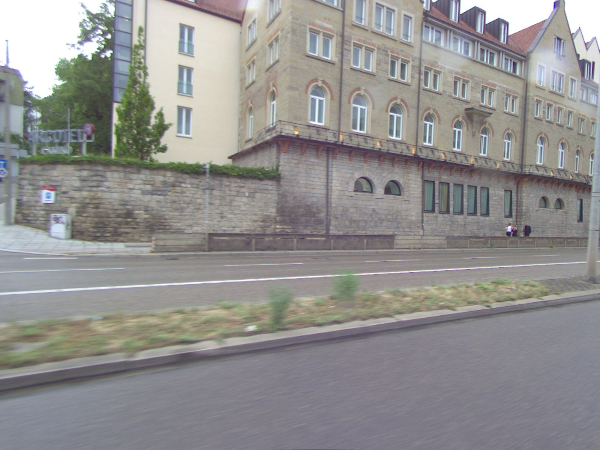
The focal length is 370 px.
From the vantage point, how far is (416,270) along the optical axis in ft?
37.6

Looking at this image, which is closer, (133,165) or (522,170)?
(133,165)

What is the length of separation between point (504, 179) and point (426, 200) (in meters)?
9.44

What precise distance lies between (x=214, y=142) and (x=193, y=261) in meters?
19.4

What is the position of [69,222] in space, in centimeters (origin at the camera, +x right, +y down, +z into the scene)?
(-1088, -12, 1810)

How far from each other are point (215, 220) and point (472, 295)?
1572cm

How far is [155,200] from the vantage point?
1894cm

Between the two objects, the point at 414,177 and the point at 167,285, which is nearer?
the point at 167,285

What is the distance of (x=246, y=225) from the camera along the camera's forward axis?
21.1 metres

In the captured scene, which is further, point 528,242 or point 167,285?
point 528,242

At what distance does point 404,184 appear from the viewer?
1027 inches

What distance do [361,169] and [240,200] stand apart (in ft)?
28.0

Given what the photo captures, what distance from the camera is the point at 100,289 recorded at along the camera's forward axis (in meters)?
7.50

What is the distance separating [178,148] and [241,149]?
18.6ft

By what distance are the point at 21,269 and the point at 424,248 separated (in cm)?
1850

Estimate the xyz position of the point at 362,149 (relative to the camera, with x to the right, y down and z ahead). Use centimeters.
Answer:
(412, -481, 2418)

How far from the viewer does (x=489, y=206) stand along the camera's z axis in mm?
30806

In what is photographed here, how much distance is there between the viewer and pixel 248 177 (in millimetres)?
21169

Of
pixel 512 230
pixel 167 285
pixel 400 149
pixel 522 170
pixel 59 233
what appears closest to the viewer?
pixel 167 285

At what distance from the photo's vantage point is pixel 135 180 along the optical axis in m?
18.6

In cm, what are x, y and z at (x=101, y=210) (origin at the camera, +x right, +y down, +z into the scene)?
(-930, -65, 1789)

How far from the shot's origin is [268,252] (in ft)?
55.2

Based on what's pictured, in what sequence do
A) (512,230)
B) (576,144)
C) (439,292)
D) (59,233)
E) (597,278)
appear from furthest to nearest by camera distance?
(576,144) → (512,230) → (59,233) → (597,278) → (439,292)
